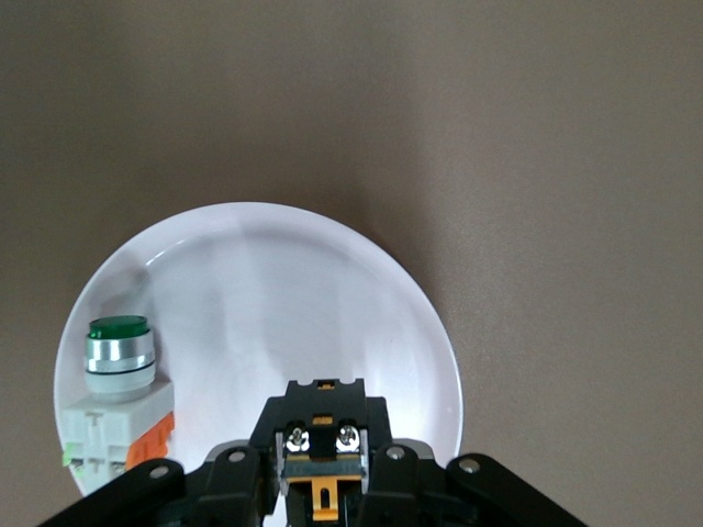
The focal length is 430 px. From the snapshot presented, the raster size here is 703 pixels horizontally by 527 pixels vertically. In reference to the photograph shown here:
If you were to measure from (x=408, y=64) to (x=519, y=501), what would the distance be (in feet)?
0.556

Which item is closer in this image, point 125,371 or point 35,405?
point 125,371

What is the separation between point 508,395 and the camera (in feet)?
0.658

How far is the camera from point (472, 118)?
18.8 cm

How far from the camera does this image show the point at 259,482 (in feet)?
0.376

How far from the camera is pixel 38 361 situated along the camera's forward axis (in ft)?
0.693

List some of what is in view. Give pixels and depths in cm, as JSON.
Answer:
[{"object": "plate", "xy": [275, 296], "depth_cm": 19.8}, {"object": "orange switch", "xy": [323, 415], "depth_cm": 13.8}]

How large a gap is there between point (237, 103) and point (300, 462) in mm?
152

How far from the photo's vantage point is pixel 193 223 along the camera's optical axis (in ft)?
0.617

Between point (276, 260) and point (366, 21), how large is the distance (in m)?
0.113

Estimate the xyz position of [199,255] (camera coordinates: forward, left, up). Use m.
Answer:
(0.196, 0.071, 0.005)

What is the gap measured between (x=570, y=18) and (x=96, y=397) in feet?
0.851

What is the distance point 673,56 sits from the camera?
0.180 metres

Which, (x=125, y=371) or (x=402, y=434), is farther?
(x=402, y=434)

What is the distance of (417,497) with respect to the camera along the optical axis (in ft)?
0.317

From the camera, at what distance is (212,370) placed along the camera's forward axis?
20.4cm

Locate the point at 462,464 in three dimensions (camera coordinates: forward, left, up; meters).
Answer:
(0.108, -0.028, -0.051)
